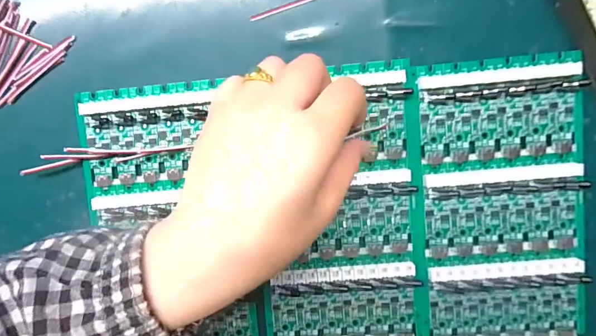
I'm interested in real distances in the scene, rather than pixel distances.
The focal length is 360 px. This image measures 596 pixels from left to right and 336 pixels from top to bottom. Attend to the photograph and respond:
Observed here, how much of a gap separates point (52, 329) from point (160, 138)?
0.12m

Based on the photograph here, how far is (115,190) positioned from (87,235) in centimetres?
4.9

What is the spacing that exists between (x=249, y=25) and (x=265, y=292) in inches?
7.07

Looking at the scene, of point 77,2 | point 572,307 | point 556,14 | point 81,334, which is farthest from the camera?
point 572,307

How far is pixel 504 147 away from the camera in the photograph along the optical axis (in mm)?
256

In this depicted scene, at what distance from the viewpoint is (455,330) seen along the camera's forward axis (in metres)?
0.27

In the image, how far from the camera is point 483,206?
0.26 meters

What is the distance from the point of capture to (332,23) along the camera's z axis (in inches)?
9.35

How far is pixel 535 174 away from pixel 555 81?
0.06 metres

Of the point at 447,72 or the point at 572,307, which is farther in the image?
the point at 572,307

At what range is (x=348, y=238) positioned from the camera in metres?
0.26

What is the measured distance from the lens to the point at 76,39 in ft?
0.72

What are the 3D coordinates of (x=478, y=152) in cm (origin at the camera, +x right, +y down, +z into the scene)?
(11.5, -1.1, 25.5)

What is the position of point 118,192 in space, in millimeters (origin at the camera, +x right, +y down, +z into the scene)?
(-122, 17, 234)

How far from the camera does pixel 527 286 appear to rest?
26.8 cm

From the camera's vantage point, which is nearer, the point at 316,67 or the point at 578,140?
the point at 316,67

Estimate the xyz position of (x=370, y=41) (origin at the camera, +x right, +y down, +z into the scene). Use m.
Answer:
(0.046, -0.083, 0.240)

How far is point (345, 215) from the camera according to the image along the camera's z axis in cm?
25.2

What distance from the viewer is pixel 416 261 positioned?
0.859 feet

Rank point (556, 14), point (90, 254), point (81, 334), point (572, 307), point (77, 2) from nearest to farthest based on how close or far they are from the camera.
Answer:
1. point (81, 334)
2. point (90, 254)
3. point (77, 2)
4. point (556, 14)
5. point (572, 307)

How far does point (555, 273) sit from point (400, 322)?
0.10 m

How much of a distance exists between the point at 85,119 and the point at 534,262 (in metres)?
0.31
